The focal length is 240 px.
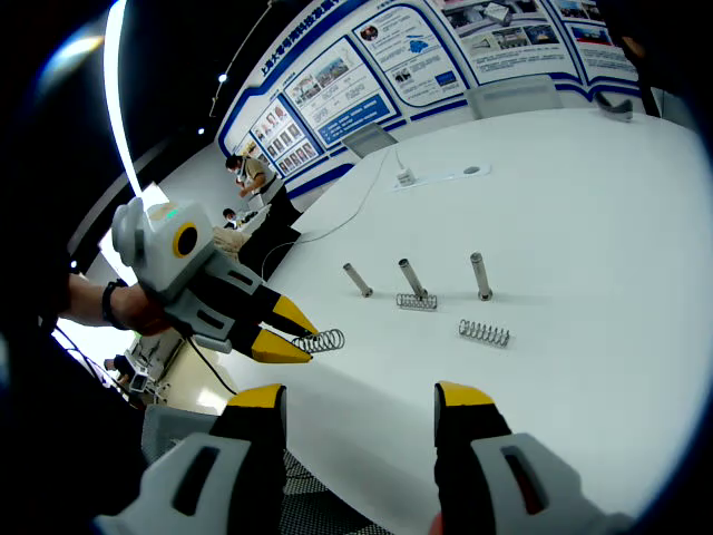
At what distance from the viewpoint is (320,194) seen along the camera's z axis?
345.3 cm

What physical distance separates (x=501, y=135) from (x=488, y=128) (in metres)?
0.14

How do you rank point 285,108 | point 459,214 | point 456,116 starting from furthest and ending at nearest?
point 285,108, point 456,116, point 459,214

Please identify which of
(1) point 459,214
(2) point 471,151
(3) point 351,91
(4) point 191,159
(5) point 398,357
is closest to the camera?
(5) point 398,357

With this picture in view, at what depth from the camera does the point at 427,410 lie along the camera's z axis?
17.8cm

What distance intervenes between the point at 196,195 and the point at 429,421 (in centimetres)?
484.6

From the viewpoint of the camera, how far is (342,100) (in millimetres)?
2016

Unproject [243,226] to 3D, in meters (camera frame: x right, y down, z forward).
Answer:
(-1.162, -0.488, 2.080)

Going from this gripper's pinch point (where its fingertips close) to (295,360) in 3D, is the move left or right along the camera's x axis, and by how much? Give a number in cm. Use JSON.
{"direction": "left", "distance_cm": 5.5}

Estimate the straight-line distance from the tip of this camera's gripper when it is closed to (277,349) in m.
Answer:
0.08

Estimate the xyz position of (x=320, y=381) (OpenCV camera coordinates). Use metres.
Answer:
(-0.051, 0.131, 0.268)

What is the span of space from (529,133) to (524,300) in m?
0.59

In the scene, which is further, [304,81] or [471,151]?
[304,81]

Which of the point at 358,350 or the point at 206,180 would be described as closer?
the point at 358,350

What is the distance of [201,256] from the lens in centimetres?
16.7

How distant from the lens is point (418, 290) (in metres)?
0.27

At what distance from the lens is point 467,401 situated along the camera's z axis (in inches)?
3.17

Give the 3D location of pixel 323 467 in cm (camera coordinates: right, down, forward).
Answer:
(-3.8, 19.3, 17.7)

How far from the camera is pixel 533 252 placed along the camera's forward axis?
22.5 cm

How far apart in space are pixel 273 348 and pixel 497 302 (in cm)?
21.6

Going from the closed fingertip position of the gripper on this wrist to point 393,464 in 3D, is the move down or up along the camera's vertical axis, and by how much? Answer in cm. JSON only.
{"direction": "down", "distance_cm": 10.0}

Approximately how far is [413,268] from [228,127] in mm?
4508

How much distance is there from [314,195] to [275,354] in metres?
3.69

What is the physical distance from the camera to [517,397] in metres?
0.14

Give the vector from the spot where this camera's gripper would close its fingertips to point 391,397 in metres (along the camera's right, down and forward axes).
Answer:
(0.026, 0.056, 0.081)

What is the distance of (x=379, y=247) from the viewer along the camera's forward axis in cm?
41.6
